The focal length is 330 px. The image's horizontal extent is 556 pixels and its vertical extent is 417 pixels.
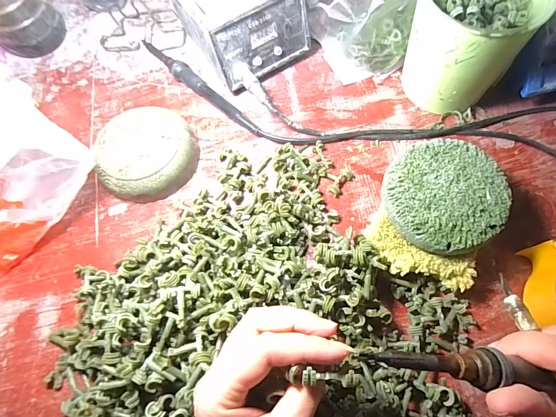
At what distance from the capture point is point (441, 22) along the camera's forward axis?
28.1 cm

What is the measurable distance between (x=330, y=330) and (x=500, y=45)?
0.898ft

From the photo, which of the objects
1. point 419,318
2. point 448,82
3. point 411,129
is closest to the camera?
point 419,318

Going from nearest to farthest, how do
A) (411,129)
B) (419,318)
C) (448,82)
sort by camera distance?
(419,318), (448,82), (411,129)

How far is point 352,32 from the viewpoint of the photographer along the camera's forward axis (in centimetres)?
36.3

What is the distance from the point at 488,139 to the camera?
0.350 meters

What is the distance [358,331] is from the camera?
278mm

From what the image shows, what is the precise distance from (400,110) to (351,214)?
0.479 feet

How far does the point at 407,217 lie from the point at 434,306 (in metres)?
0.088

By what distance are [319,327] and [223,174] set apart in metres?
0.202

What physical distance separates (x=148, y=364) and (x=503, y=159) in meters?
0.397

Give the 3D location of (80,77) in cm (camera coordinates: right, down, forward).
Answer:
(-25.4, -17.1, 45.1)

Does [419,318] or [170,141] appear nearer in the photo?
[419,318]

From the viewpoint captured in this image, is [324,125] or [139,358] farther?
[324,125]

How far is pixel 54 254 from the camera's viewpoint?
36.4cm

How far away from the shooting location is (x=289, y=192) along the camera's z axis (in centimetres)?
34.4

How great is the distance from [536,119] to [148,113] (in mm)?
439

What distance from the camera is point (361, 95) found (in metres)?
0.390

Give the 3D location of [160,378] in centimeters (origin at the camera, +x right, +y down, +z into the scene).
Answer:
(-9.0, 13.3, 26.5)

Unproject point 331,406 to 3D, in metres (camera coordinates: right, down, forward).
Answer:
(0.044, 0.159, 0.260)

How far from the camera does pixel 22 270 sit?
361 mm

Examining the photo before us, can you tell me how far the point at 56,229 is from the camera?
1.217 feet

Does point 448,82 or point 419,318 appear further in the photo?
point 448,82
